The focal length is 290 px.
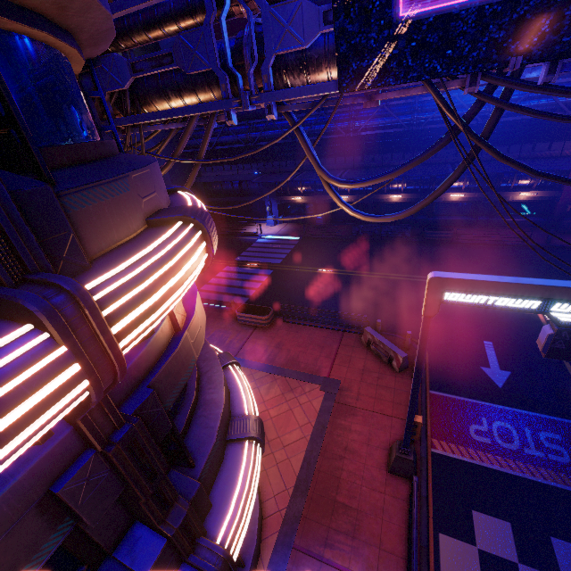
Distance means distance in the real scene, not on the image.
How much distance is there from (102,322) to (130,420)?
1658 mm

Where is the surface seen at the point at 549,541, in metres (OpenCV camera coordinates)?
(7.12, 6.90, 7.71)

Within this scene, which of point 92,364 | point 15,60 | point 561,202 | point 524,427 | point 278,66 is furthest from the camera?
point 561,202

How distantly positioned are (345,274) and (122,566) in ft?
64.0

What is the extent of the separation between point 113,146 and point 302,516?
10518 millimetres

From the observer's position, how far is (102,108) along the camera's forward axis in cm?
841

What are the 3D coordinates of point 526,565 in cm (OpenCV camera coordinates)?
(623, 722, 737)

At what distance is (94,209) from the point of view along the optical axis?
282 centimetres

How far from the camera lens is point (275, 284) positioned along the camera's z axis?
846 inches

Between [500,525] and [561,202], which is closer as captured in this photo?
[500,525]

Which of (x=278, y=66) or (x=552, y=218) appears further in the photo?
(x=552, y=218)

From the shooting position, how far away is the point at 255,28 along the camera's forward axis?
6.30 meters

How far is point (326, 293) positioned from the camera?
19.5 metres

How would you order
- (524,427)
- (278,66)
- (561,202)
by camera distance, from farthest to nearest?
(561,202)
(524,427)
(278,66)

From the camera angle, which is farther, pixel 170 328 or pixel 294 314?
pixel 294 314

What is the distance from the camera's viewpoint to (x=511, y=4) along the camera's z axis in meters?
4.17

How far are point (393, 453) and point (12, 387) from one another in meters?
10.6

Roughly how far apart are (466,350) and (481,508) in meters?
7.01

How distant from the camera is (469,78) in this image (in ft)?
16.2

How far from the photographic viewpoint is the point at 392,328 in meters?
15.7

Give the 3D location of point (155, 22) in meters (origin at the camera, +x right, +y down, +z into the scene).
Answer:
(-3.08, -6.23, 6.77)

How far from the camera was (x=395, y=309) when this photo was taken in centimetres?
1720

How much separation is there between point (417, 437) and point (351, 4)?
10.4 metres
